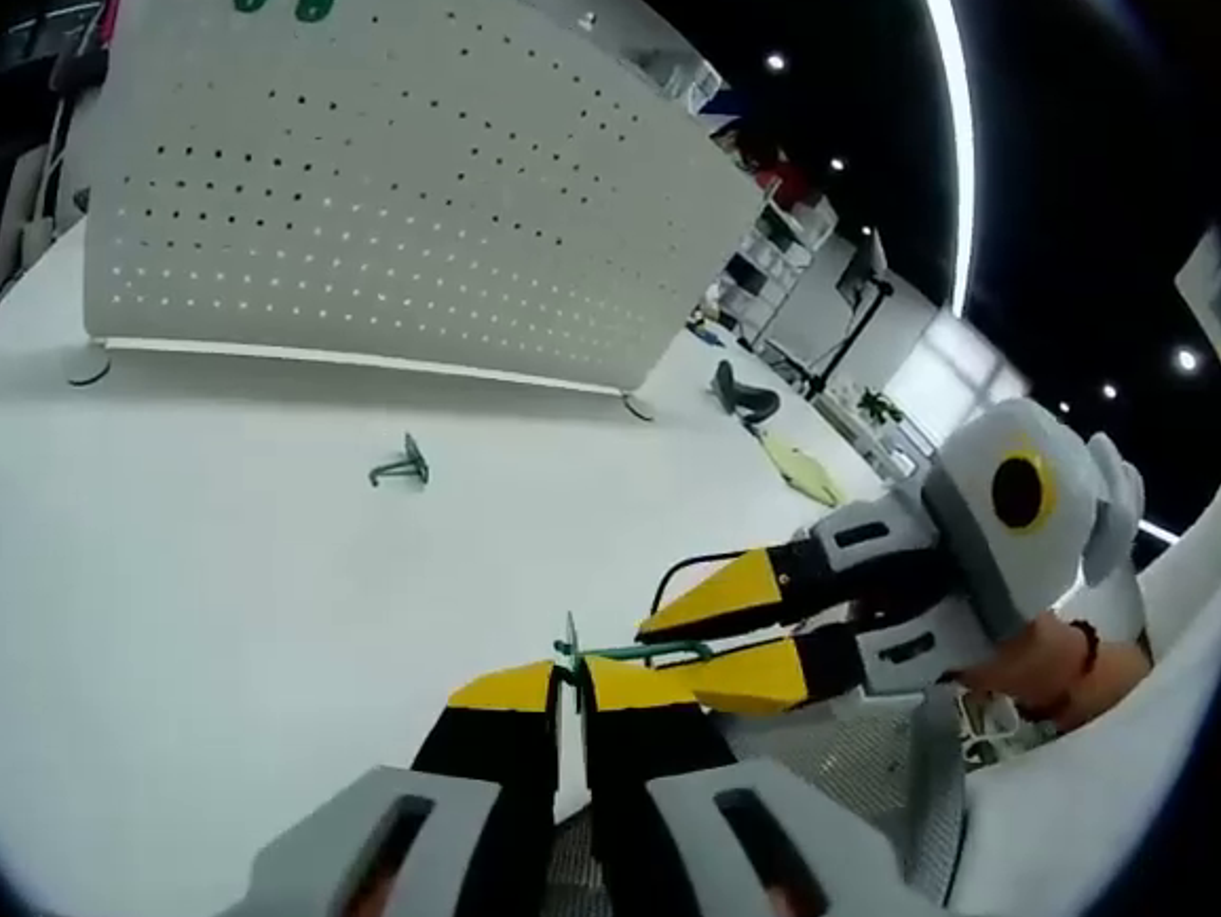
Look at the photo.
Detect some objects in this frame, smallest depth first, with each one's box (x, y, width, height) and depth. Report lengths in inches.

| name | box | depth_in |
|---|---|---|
| yellow-green cloth | [763, 433, 84, 74] | 34.2 |
| green potted plant | [858, 389, 46, 38] | 127.1 |
| white shelving rack | [722, 182, 115, 165] | 151.4 |

